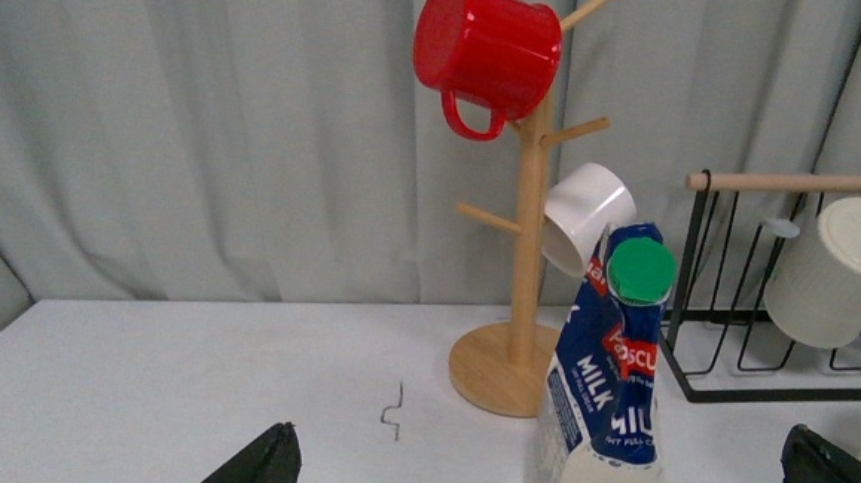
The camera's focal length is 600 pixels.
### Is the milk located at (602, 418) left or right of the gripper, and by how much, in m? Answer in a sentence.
Measured sideways from the fingers, the position of the milk located at (602, 418) is 0.058 m to the right.

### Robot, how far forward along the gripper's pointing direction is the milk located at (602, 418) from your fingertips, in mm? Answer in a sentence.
For the fingertips to be even with the milk located at (602, 418), the arm must advance 162 mm.

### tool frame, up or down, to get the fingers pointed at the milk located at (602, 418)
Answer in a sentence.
In gripper coordinates, pointing straight at the milk located at (602, 418) requires the gripper to move down.

